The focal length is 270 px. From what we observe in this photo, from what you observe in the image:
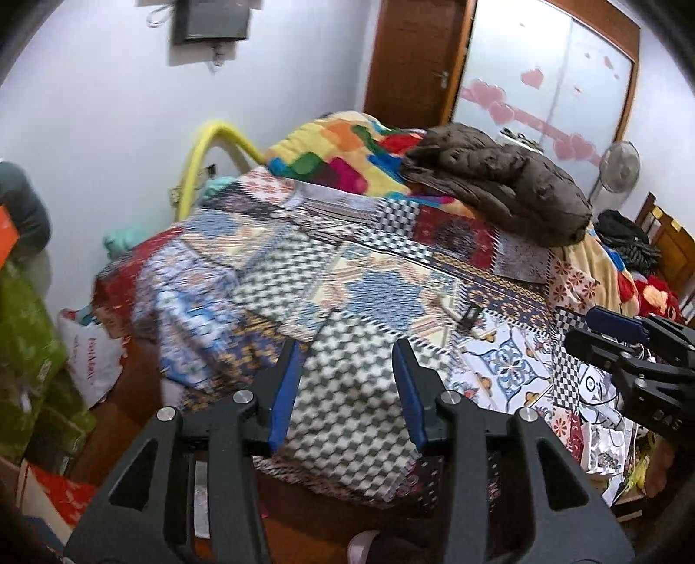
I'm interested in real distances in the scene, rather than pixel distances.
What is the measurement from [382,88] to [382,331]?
2.85 metres

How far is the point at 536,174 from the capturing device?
44.7cm

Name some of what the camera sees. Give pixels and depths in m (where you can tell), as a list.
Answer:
- patchwork bedspread [374,260]: 0.493 m
- multicoloured blanket [343,148]: 0.741 m
- standing fan [619,167]

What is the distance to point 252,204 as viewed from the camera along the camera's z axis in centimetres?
63.8

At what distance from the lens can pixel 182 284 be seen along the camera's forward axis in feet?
1.13

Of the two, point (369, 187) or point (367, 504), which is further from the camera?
point (369, 187)

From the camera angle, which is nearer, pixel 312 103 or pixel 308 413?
pixel 308 413

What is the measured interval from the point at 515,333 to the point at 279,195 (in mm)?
677

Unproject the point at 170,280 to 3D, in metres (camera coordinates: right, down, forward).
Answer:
(-0.267, 0.002, 0.338)

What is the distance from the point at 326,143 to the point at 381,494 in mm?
867

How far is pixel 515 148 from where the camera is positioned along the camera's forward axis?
756 mm

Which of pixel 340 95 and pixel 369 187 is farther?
pixel 340 95

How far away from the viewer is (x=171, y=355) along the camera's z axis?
306mm

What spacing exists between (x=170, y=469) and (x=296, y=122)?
81.55 inches

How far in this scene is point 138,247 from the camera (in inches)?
15.19

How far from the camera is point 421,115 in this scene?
2.33 metres

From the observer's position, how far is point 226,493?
45 mm

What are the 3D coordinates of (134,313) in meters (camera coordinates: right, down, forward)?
(-0.357, 0.056, 0.337)
